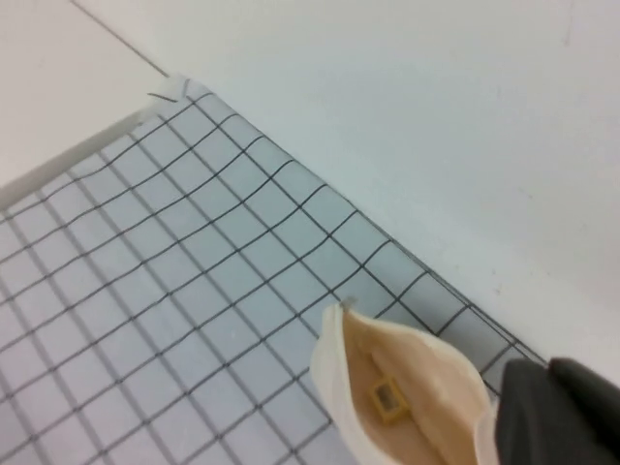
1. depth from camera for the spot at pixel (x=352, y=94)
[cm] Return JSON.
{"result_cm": 45}
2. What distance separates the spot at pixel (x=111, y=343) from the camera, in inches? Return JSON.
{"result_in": 20}
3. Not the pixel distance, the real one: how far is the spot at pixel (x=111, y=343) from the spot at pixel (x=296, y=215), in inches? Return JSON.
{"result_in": 8}
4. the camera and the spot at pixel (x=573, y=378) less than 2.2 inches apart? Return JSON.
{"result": false}
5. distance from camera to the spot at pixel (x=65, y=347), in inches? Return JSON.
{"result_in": 20}
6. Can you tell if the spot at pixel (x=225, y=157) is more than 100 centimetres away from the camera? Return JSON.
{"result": false}
